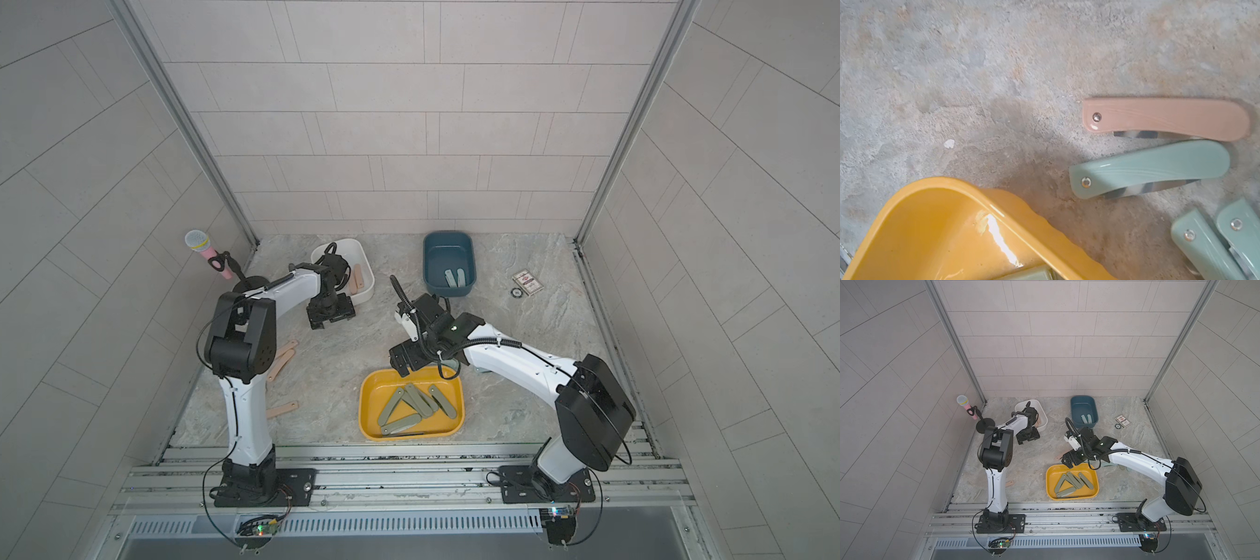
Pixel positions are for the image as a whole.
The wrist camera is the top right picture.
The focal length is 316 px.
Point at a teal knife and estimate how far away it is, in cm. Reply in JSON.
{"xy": [1147, 170], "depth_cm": 19.7}
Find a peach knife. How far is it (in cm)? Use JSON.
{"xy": [1166, 119], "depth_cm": 19.6}
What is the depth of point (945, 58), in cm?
25.5
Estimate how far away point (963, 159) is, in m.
0.246
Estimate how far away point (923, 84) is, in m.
0.259
